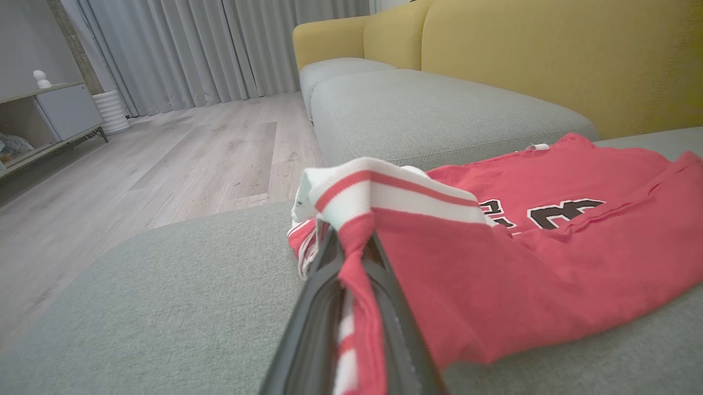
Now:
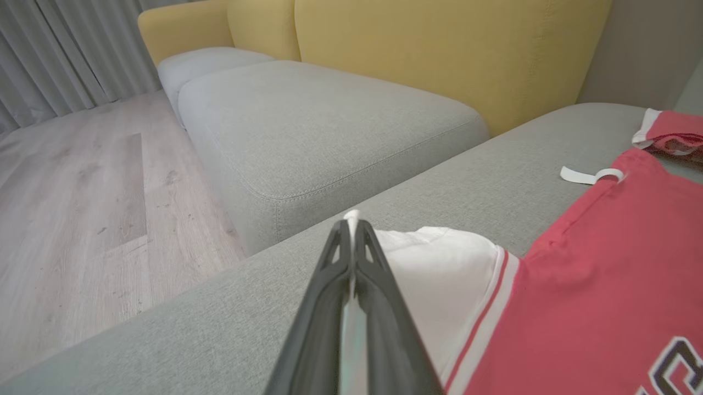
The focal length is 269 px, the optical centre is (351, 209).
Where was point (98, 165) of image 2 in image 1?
[243, 140]
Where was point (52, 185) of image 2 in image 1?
[211, 149]
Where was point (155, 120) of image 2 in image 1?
[289, 114]
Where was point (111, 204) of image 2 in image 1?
[247, 168]
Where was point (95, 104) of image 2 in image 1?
[248, 97]
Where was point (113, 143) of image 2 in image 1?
[256, 126]
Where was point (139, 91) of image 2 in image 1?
[282, 91]
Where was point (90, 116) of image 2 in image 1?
[243, 105]
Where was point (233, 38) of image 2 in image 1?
[364, 51]
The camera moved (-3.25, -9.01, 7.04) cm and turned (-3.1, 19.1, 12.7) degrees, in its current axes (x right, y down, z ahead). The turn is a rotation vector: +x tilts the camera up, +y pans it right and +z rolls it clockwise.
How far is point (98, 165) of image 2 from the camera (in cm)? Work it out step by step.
Same point in image 1: (243, 140)
Lens distortion: too large to triangulate
Depth ≈ 135.8 cm
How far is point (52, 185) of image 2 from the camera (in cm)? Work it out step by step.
Same point in image 1: (211, 149)
Lens distortion: too large to triangulate
Depth ≈ 123.0 cm
